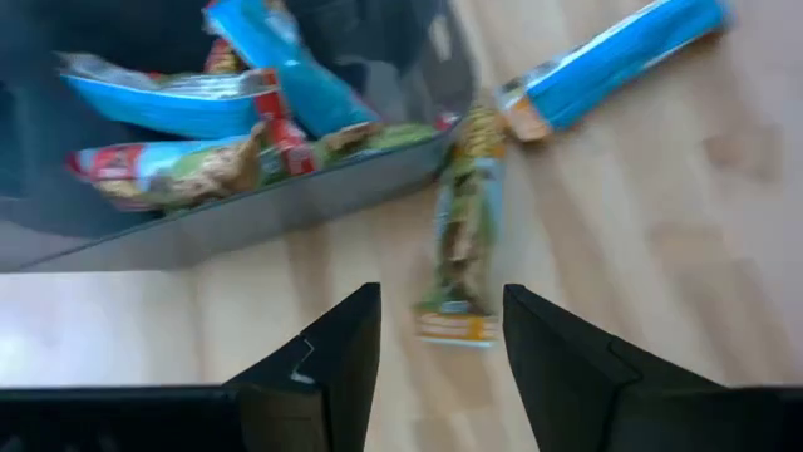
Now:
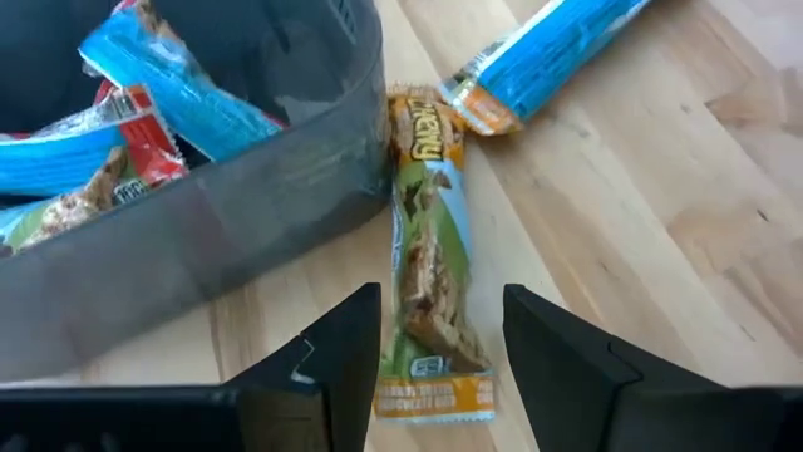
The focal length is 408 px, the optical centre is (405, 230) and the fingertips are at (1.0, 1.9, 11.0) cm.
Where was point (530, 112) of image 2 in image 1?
[562, 126]
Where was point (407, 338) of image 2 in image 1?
[443, 286]
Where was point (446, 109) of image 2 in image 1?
[497, 113]
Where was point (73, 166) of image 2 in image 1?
[213, 120]
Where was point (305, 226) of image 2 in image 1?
[377, 192]
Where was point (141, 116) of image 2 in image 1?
[269, 91]
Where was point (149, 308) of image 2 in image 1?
[249, 236]
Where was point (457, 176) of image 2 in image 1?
[497, 170]
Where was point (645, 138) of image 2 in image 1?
[646, 163]
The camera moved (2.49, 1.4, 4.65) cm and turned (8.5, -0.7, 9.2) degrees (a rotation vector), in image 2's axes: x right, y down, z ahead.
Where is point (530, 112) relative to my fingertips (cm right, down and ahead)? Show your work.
Match in image 1: (562, 126)
Lens distortion: small
Without the rotation = (562, 126) rotated by (-8.5, 0.7, -9.2) degrees = (549, 165)
Disparity in y = 165 − 112 = 53 px
Pixels from centre = 165 − 230 = -65 px
Depth = (focal length × move down − pixels from centre × move ahead) ÷ disparity = (408 × 1.4 − (-65) × 4.65) ÷ 53 = (571.2 − (-302.25)) ÷ 53 = 873.45 ÷ 53 = 16.5 cm
Right of the camera = (x − centre x) × depth ÷ focal length = (530 − 405) × 16.5 ÷ 408 = 5.1 cm
Down from the camera = (y − centre y) × depth ÷ focal length = (112 − 230) × 16.5 ÷ 408 = -4.8 cm
Offset = (right, down, depth) − fingertips = (5.1, -4.8, 16.5) − (1.0, 1.9, 11.0) = (4.1, -6.7, 5.5) cm
If I closed now, would that point be between the fingertips? no
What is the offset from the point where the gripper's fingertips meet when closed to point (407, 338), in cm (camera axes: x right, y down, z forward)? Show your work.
Match in image 1: (443, 286)
Lens distortion: small
Without the rotation = (443, 286) rotated by (-8.5, 0.7, -9.2) degrees = (463, 342)
Disparity in x = 463 − 407 = 56 px
Pixels from centre = 463 − 405 = 58 px
Depth = (focal length × move right − pixels from centre × move ahead) ÷ disparity = (408 × 2.49 − 58 × 4.65) ÷ 56 = (1015.92 − 269.7) ÷ 56 = 746.22 ÷ 56 = 13.3 cm
Right of the camera = (x − centre x) × depth ÷ focal length = (407 − 405) × 13.3 ÷ 408 = 0.1 cm
Down from the camera = (y − centre y) × depth ÷ focal length = (338 − 230) × 13.3 ÷ 408 = 3.5 cm
Offset = (right, down, depth) − fingertips = (0.1, 3.5, 13.3) − (1.0, 1.9, 11.0) = (-0.9, 1.6, 2.3) cm
If I closed now, would that point be between the fingertips? no
